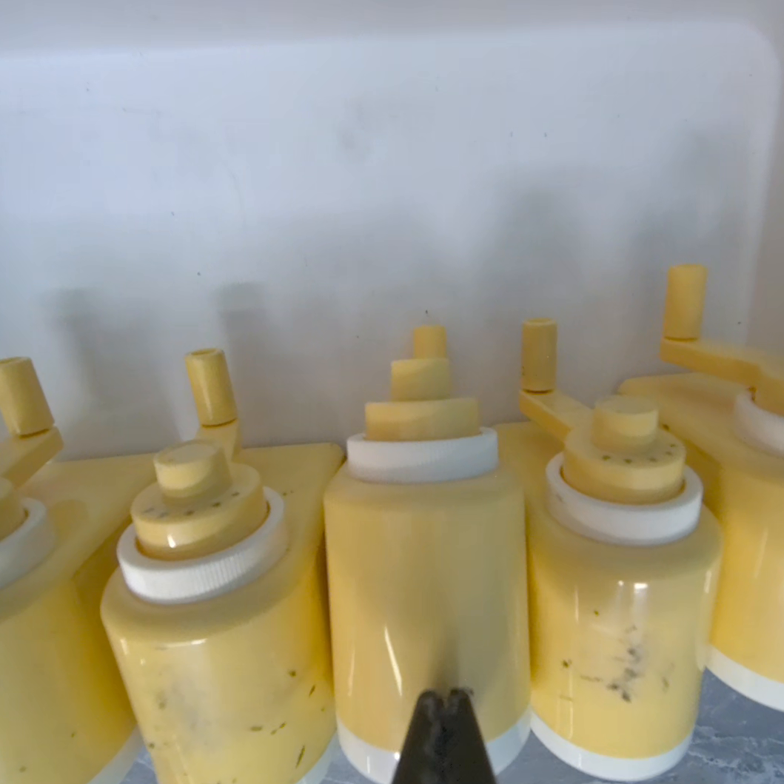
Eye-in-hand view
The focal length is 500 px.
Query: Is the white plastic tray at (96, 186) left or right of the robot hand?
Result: Left
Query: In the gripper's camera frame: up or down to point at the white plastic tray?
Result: Up
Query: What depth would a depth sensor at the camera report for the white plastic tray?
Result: 145 millimetres
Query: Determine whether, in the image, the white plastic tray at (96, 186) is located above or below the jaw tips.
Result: Above
